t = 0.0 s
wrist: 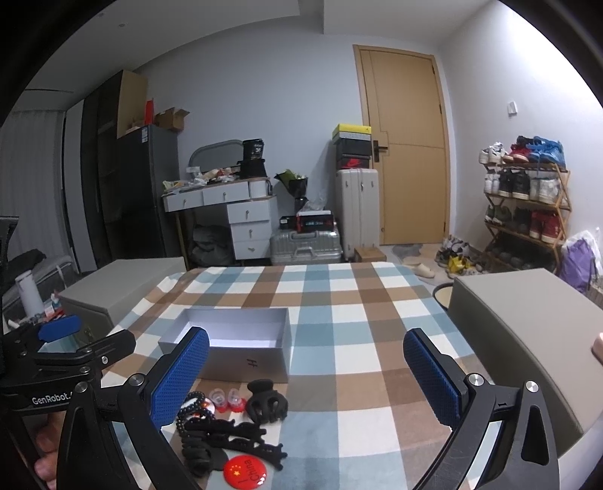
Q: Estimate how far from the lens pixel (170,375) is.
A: The camera is 6.7 cm from pixel (170,375).
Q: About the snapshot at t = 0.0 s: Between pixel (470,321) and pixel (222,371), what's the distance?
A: roughly 42.1 cm
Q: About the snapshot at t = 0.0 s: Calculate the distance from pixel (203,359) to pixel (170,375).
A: My estimate is 3.0 cm.
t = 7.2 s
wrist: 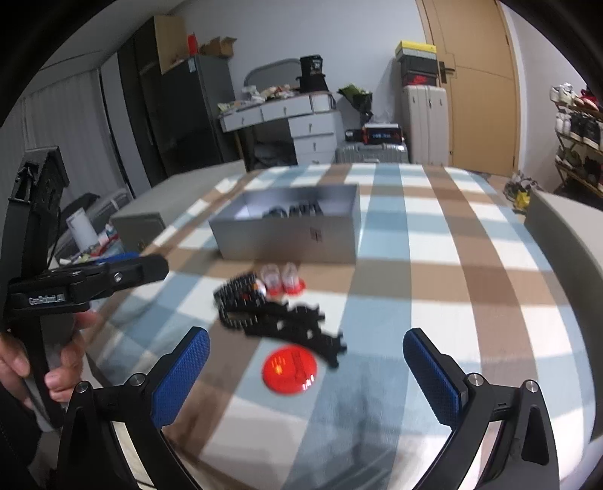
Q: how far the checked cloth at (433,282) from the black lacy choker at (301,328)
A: The distance is about 14.1 cm.
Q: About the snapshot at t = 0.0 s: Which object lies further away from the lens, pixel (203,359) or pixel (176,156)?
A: The more distant is pixel (176,156).
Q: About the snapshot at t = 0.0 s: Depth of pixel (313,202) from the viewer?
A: About 179.6 cm.
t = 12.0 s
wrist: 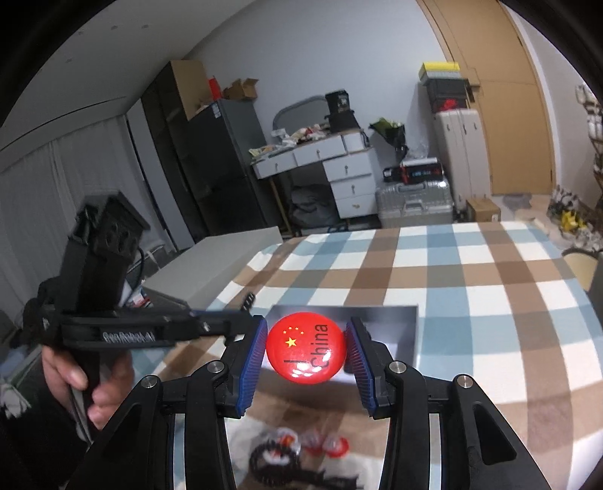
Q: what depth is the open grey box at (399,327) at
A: Looks like 23.5 cm.
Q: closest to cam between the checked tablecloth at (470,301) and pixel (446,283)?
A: The checked tablecloth at (470,301) is nearer the lens.
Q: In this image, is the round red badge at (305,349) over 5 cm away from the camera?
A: Yes
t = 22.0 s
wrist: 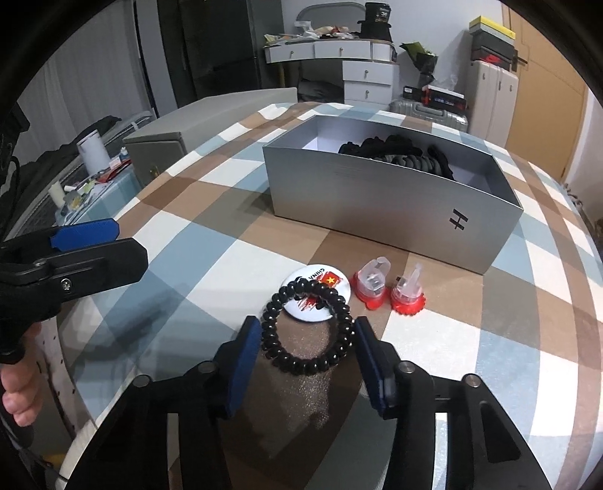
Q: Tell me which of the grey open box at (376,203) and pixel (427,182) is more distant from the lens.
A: The grey open box at (376,203), it's more distant.
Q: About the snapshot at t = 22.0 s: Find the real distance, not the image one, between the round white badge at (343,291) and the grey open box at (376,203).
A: They're about 6.1 cm apart.
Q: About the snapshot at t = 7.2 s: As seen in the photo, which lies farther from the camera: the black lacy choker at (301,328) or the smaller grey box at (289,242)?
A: The smaller grey box.
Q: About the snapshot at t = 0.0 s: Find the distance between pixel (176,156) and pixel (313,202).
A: Roughly 152.2 cm.
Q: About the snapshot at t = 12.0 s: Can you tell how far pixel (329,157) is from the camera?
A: It's roughly 151.1 cm from the lens.
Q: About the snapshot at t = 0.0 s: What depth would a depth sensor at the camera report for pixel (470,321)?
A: Maybe 34.3 cm.
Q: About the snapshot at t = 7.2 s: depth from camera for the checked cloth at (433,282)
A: Its depth is about 21.4 cm.
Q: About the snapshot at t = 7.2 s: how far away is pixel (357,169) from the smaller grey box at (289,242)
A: That's roughly 38.3 cm.
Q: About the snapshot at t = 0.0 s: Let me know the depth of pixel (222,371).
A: Its depth is about 27.0 cm.
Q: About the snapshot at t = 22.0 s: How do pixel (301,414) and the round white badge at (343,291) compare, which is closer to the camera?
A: Pixel (301,414), I think.
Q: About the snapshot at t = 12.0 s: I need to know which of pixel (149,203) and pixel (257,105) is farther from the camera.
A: It would be pixel (149,203).
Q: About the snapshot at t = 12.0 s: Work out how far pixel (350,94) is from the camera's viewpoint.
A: Depth: 156.5 cm.
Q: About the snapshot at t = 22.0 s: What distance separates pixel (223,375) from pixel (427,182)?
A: About 13.8 cm.
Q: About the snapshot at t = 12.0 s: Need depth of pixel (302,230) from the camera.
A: The camera is 205.7 cm from pixel (302,230).
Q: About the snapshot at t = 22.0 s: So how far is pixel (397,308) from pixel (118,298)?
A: 21.5 cm or so.
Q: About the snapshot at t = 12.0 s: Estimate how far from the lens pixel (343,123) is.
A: Approximately 141.3 cm.
